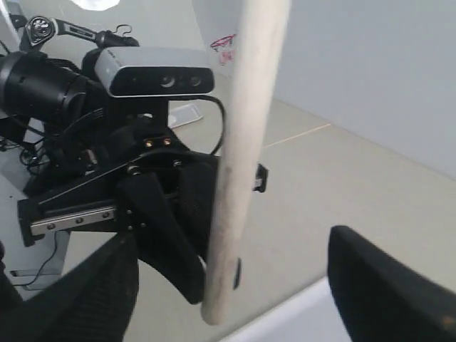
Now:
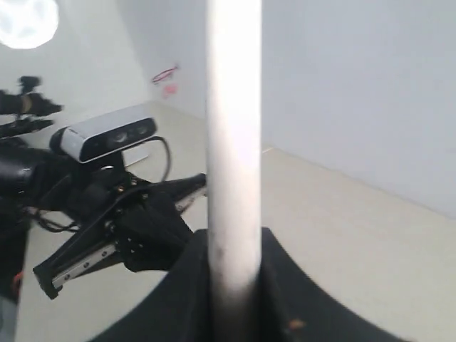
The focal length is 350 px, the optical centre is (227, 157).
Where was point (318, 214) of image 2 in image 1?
[376, 197]
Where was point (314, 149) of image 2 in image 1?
[383, 130]
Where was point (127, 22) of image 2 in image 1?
out of view
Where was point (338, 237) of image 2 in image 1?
[396, 223]
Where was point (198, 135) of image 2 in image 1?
hidden
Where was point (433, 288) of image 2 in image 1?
out of view
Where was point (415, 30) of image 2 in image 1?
out of view
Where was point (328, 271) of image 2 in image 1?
hidden
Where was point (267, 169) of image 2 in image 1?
[325, 146]
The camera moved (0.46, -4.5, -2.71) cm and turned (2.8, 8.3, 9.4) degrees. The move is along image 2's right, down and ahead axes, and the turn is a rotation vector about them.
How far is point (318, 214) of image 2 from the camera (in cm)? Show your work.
Match in image 1: (376, 197)
Lens distortion: small
Without the rotation = (376, 197) rotated by (-2.8, -8.3, -9.4) degrees = (326, 192)
Parallax in y = 192 - 214 = -22 px
Pixels from centre = 192 - 157 = 35 px
Depth = (focal length · move down - pixels from centre · move ahead) / parallax = (350 · (-4.5) - 35 · (-2.71)) / (-22) = (-1575 - (-94.85)) / (-22) = -1480.15 / (-22) = 67.3 cm
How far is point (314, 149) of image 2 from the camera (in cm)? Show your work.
Match in image 1: (383, 130)
Lens distortion: small
Without the rotation = (383, 130) rotated by (-2.8, -8.3, -9.4) degrees = (321, 128)
Parallax in y = 128 - 149 = -21 px
Pixels from centre = 128 - 157 = -29 px
Depth = (focal length · move down - pixels from centre · move ahead) / parallax = (350 · (-4.5) - (-29) · (-2.71)) / (-21) = (-1575 - 78.59) / (-21) = -1653.59 / (-21) = 78.7 cm
